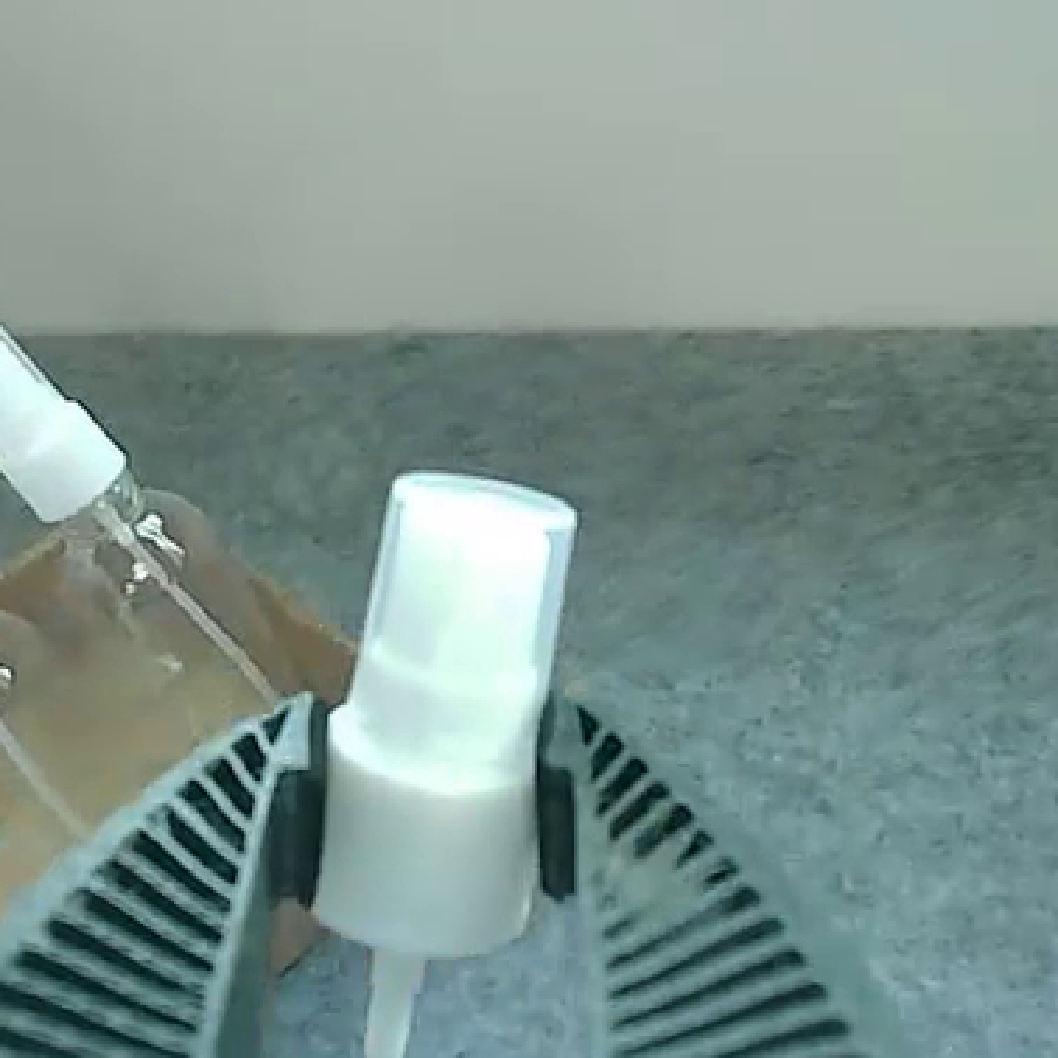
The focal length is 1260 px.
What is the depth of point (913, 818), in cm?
29.4
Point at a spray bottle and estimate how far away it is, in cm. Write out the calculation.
Position in the image: (432, 855)
Endpoints: (328, 808), (537, 831)
Size in pixels = sqrt((537 - 328)**2 + (831 - 808)**2) = 210 px
True size ~ 2.0 cm
Depth = focal length * true size / size in pixels = 1260 * 2.0 / 210 = 12.0 cm
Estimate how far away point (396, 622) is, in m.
0.120
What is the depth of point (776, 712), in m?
0.325
